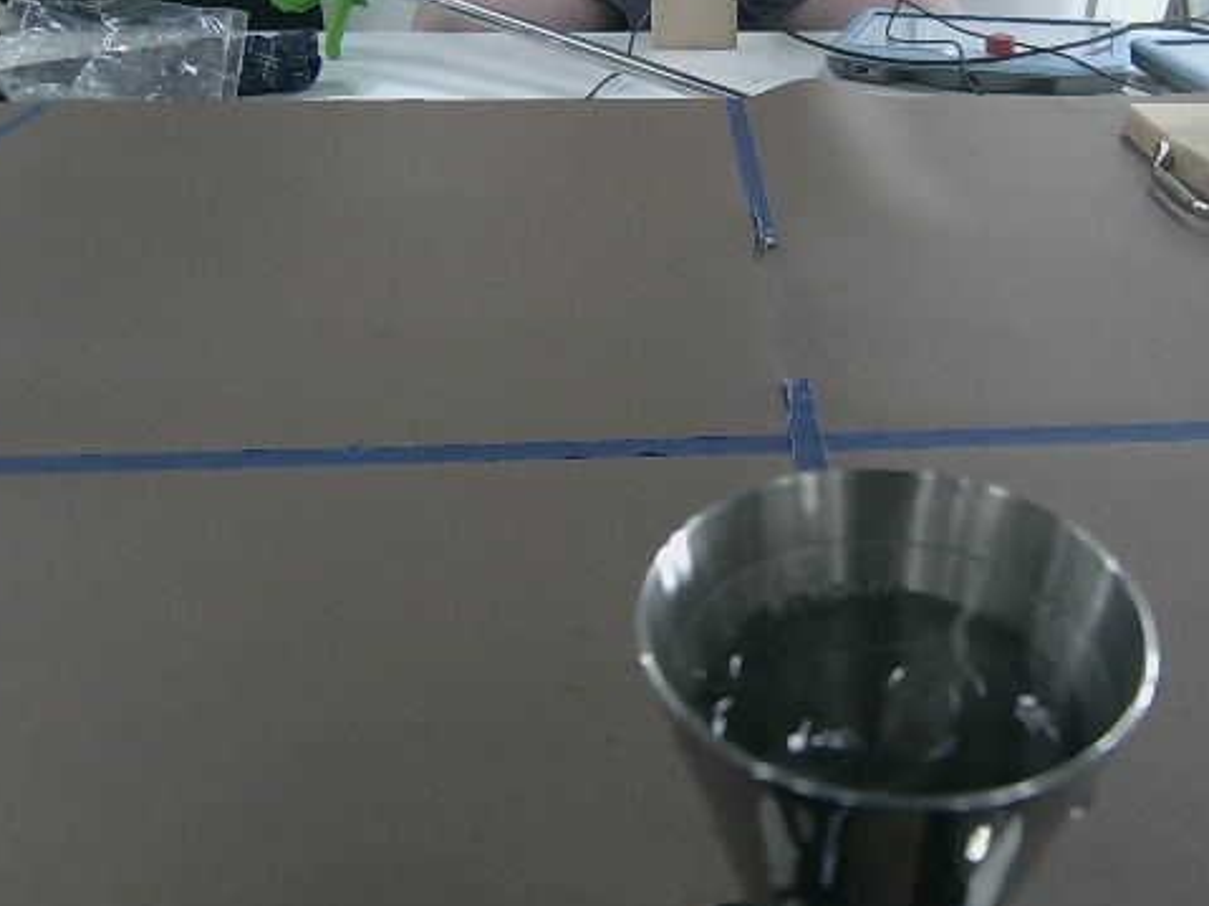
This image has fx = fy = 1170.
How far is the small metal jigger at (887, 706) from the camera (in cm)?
12.9
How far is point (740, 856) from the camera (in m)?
0.141
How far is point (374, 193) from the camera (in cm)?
55.8
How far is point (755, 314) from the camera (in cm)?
44.4
